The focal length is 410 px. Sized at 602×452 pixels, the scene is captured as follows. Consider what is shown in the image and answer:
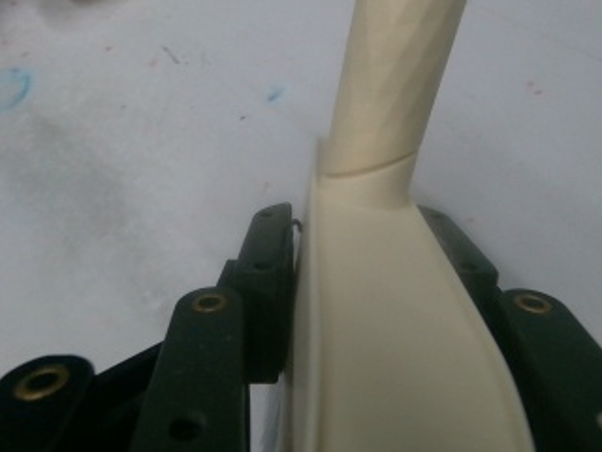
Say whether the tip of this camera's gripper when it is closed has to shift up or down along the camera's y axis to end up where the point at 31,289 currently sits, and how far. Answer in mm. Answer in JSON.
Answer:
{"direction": "down", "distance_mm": 25}

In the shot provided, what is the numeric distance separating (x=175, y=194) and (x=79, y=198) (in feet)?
0.201

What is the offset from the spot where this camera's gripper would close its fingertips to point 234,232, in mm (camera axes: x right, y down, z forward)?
(-46, -5, 95)

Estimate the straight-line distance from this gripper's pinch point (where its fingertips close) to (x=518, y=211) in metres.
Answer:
0.109

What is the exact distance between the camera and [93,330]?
8.01 inches

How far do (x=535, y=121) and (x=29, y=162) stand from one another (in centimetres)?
29.3

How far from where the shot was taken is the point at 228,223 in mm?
210

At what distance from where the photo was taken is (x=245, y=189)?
0.709 ft

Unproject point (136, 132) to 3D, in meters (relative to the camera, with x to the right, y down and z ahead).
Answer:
(-0.099, -0.056, 0.250)

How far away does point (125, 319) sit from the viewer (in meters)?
0.202

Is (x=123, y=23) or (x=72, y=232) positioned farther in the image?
(x=123, y=23)

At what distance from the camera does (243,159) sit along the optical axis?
0.224m

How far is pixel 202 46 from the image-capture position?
26.7 cm

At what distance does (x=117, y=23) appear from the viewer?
0.297 metres

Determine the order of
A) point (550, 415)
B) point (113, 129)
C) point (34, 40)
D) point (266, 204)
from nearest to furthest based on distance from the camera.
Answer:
1. point (550, 415)
2. point (266, 204)
3. point (113, 129)
4. point (34, 40)

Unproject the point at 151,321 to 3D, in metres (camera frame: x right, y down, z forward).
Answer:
(-0.072, 0.046, 0.198)

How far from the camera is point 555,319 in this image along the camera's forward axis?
66mm

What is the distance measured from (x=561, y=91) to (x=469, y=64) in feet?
0.156

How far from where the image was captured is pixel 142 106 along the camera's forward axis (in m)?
0.258

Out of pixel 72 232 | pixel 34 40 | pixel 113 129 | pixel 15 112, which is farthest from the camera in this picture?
pixel 34 40

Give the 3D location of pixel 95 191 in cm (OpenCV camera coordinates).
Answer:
(-11.9, -2.0, 23.9)

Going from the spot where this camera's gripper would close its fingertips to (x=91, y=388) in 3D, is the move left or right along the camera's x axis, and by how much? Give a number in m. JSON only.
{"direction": "left", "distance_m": 0.043}

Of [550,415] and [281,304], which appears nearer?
[550,415]

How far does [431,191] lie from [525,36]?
107mm

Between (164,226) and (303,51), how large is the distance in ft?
0.432

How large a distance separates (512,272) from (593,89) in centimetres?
10.5

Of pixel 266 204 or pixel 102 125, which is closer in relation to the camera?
pixel 266 204
